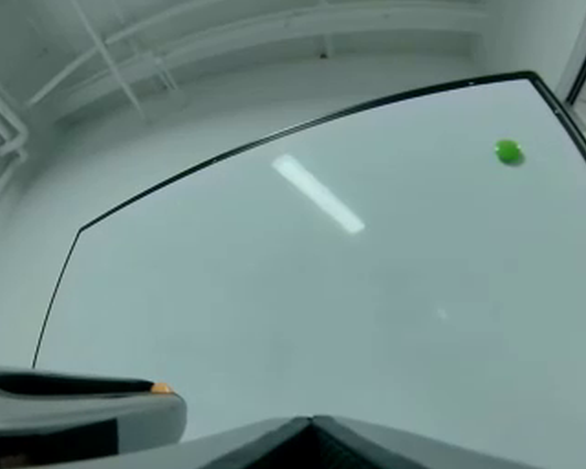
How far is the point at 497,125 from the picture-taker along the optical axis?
0.938 ft

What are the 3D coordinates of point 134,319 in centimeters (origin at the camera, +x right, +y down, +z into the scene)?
(-25.9, 13.1, 40.5)

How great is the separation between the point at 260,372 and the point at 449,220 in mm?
247

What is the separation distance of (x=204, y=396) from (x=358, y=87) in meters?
1.872

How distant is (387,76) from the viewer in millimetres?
1708

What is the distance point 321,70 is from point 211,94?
802 mm

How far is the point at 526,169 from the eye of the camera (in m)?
0.240

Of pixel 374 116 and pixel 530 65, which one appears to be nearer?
pixel 374 116

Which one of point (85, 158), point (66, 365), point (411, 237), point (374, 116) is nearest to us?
point (411, 237)

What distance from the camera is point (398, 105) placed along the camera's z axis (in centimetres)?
38.2

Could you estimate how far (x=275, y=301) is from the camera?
299 mm

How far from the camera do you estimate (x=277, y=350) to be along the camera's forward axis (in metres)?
0.265

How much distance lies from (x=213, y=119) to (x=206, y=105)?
235 millimetres

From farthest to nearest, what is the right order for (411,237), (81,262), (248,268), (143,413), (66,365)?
(81,262), (66,365), (248,268), (411,237), (143,413)

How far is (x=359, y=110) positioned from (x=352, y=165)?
0.397 feet

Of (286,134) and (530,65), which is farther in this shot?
(530,65)

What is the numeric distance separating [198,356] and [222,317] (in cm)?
5.6

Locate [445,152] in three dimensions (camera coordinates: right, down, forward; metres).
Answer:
(0.179, -0.101, 0.299)

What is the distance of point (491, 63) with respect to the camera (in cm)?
144.5

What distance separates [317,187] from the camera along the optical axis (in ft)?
1.192

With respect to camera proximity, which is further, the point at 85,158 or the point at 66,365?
the point at 85,158

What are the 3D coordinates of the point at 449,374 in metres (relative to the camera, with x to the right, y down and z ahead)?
(0.124, 0.109, 0.182)

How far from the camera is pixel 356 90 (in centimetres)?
165.0
